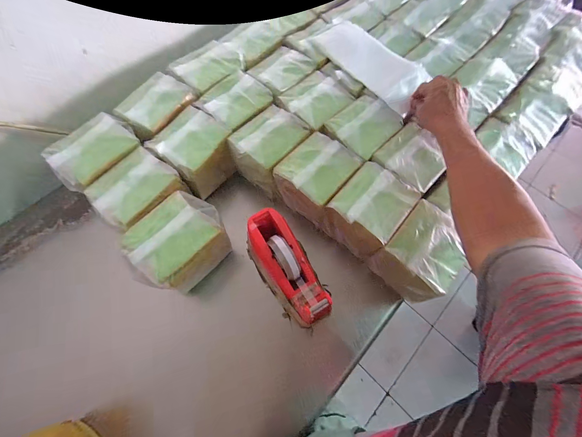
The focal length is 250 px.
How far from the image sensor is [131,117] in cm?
49.9

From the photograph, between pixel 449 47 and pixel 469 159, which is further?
pixel 449 47

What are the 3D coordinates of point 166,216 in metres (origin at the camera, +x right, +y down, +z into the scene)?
(-0.206, -0.003, 0.418)

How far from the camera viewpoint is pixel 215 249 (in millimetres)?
444

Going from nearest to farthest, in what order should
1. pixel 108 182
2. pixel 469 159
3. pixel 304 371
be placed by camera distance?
pixel 469 159
pixel 108 182
pixel 304 371

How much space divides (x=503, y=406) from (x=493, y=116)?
56.9 cm

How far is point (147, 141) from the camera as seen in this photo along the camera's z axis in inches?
19.03

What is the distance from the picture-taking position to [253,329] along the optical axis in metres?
0.533

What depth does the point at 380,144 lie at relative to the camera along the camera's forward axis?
49.5cm

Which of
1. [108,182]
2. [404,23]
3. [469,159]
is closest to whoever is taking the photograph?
[469,159]

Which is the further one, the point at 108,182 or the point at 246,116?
the point at 246,116

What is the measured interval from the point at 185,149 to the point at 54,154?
0.225 meters

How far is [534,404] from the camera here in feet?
0.542

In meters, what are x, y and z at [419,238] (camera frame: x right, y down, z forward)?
(0.209, 0.032, 0.412)

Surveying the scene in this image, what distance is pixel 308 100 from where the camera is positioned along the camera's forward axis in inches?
20.33

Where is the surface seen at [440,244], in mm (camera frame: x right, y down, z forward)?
(240, 41, 406)

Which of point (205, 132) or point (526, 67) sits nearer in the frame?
point (205, 132)

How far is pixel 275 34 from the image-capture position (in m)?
0.601

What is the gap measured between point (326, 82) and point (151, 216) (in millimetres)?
437

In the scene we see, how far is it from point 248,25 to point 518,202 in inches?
25.58

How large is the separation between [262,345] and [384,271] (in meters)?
0.289

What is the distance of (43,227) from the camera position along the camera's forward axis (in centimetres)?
51.8

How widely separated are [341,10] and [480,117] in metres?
0.433
